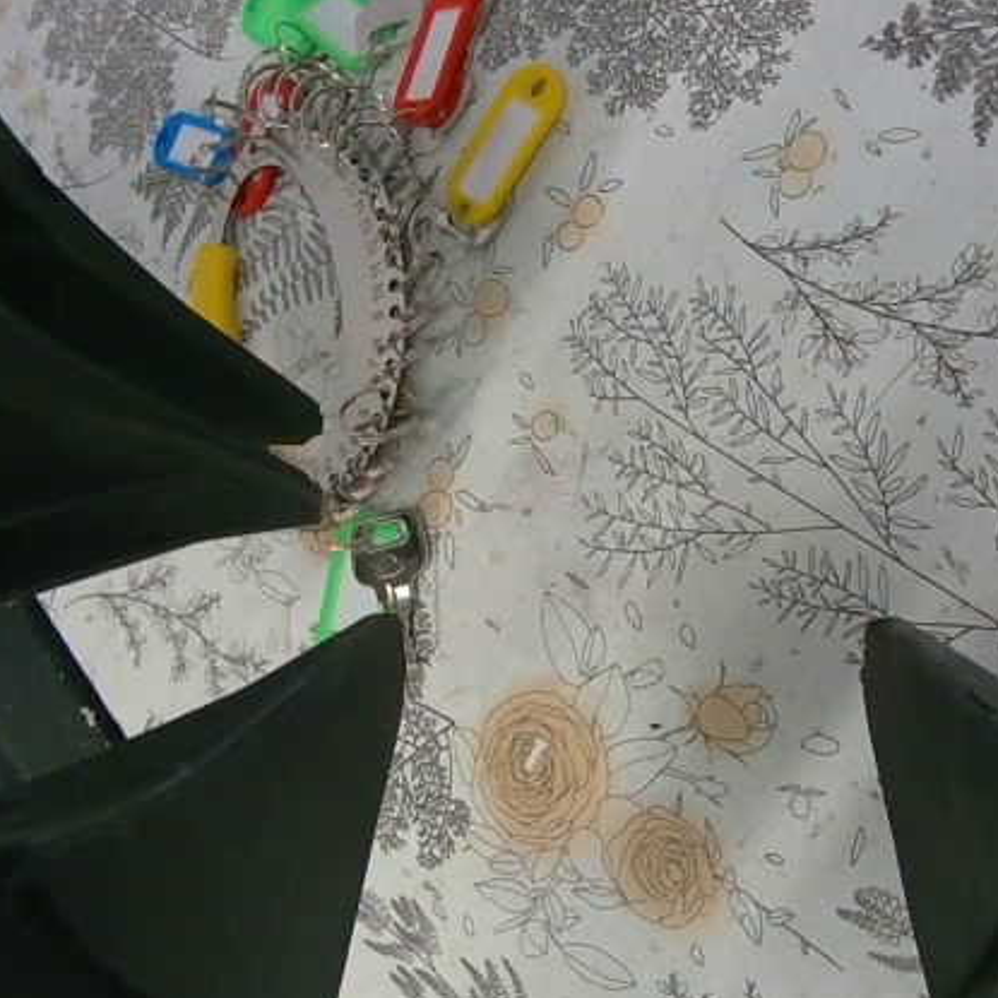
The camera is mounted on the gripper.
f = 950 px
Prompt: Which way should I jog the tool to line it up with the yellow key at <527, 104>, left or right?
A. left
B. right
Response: A. left

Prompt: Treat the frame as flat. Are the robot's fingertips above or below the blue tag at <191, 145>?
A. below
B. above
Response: A. below

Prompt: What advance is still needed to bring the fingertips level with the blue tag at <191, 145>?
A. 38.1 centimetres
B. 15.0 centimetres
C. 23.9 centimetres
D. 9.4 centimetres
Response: C. 23.9 centimetres

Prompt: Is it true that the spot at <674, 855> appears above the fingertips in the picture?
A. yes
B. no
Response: B. no

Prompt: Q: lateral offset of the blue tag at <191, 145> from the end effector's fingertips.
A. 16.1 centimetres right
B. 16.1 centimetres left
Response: B. 16.1 centimetres left

